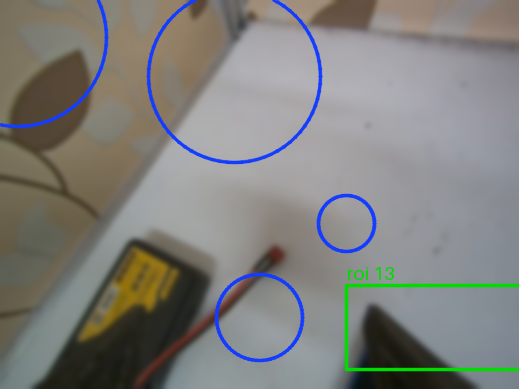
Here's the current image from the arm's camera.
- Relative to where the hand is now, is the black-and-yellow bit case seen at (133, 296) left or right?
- left
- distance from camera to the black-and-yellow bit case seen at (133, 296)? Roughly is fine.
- 19 centimetres
